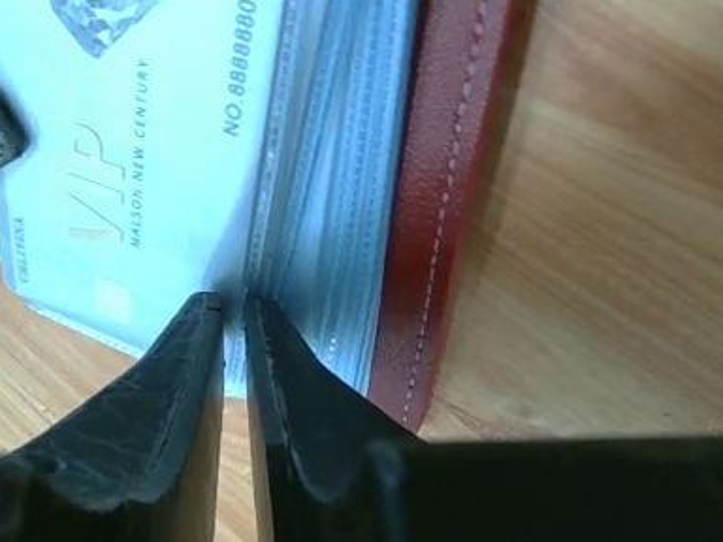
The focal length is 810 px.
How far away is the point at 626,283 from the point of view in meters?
0.126

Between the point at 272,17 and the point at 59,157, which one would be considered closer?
the point at 272,17

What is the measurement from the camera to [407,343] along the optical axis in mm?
147

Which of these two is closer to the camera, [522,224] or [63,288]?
[522,224]

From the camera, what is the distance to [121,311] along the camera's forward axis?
0.160 m

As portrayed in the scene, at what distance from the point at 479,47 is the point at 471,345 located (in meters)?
0.051

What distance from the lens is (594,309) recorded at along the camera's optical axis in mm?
130

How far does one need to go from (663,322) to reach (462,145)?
39 millimetres

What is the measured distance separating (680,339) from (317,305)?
0.058 m

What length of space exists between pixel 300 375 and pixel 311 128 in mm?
47

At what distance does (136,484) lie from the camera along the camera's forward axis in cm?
6.4

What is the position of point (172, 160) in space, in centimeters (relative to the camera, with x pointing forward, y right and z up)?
(13.7, -3.3, 1.9)

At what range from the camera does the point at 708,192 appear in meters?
0.115

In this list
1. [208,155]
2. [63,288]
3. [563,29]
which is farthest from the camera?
[63,288]

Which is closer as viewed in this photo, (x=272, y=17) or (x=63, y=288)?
(x=272, y=17)

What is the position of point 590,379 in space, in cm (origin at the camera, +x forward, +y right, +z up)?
(13.6, 3.5, -1.7)

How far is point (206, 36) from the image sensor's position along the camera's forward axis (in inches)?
4.88

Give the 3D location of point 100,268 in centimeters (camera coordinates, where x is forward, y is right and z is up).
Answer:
(15.6, -5.2, 0.0)

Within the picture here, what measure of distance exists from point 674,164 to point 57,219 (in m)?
0.109

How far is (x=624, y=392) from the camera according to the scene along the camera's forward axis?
0.441 feet

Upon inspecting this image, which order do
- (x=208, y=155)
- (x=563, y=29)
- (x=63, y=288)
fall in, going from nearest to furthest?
(x=563, y=29) < (x=208, y=155) < (x=63, y=288)

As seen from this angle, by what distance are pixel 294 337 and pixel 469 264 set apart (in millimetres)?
35

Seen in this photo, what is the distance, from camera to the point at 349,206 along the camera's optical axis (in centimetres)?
13.6
